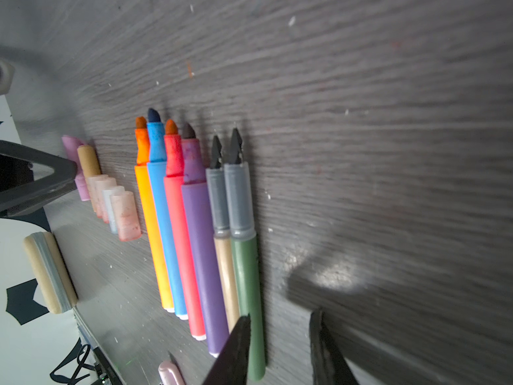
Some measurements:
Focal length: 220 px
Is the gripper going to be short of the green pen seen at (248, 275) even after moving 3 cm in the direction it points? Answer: No
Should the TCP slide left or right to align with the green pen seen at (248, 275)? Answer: Going by the photo, left.
